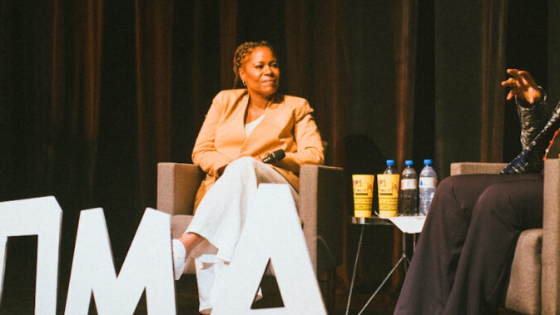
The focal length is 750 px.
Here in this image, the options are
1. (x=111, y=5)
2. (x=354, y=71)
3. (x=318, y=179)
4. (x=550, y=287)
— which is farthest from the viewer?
(x=111, y=5)

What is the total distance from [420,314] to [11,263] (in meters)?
3.64

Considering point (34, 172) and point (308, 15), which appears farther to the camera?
point (34, 172)

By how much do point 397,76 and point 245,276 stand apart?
2137mm

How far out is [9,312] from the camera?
300 centimetres

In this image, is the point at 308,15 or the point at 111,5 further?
the point at 111,5

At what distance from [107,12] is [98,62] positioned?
13.3 inches

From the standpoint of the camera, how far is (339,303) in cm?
326

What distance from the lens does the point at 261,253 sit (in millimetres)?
1460

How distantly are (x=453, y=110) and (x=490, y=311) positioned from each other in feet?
4.75

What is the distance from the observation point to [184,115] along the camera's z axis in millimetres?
4519

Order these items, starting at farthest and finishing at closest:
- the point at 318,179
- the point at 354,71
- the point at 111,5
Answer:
the point at 111,5, the point at 354,71, the point at 318,179

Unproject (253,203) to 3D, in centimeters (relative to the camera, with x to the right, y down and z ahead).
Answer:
(-5, 9, 149)

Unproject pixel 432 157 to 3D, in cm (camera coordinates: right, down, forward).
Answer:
(72, 0, 349)

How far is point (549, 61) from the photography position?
297 centimetres

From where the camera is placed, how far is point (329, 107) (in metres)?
3.73

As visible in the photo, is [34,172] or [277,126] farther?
[34,172]

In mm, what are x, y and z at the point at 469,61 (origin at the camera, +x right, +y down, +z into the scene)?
(811, -412, 3169)

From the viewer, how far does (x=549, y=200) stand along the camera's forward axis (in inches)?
71.0

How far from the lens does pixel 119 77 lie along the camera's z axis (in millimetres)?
5025

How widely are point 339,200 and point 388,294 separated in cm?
70

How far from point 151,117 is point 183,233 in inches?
75.2

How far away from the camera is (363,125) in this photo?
11.6 feet
